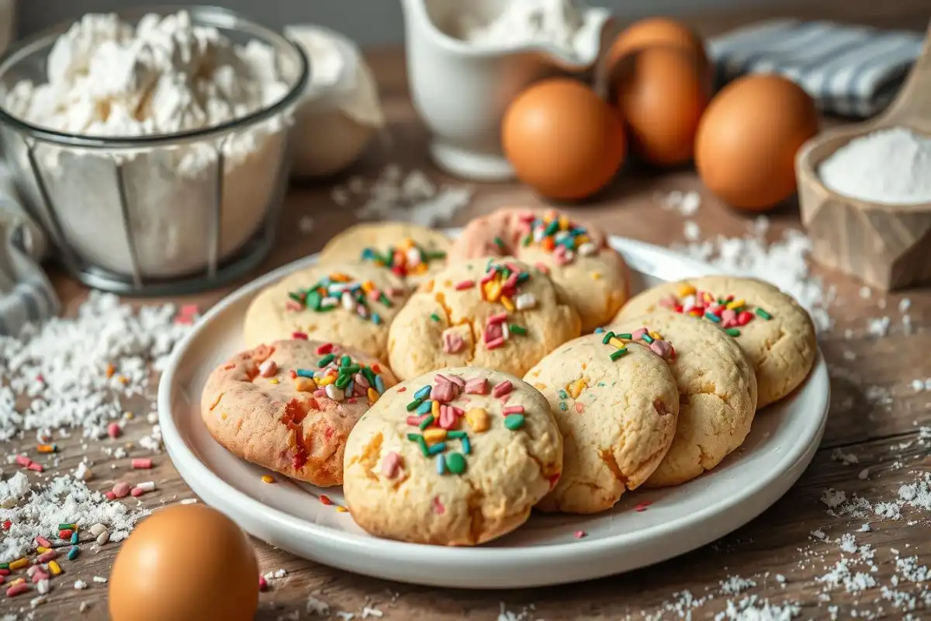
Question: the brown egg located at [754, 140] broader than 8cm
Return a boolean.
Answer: False

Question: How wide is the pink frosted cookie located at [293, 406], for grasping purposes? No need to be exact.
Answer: ~6cm.

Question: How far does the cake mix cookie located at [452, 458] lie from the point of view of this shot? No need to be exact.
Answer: ~47cm.

